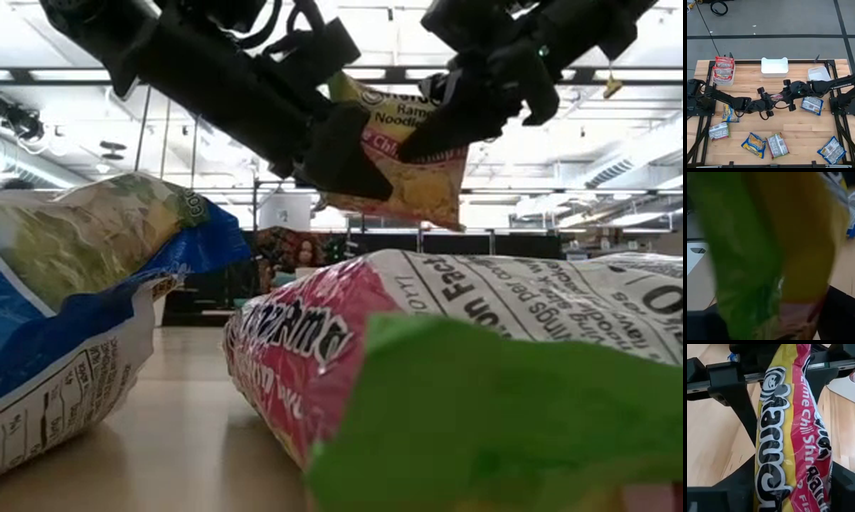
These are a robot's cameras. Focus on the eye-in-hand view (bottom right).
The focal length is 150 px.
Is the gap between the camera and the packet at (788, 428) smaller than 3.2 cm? No
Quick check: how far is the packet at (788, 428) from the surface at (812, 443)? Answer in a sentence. It's about 1.2 cm.
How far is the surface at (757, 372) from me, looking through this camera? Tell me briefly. Close to 13.6 cm.
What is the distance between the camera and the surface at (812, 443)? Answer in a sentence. The depth is 6.6 cm.
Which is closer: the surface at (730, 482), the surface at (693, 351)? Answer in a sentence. The surface at (730, 482) sits closer.
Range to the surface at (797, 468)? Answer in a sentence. I'd estimate 6.2 cm.
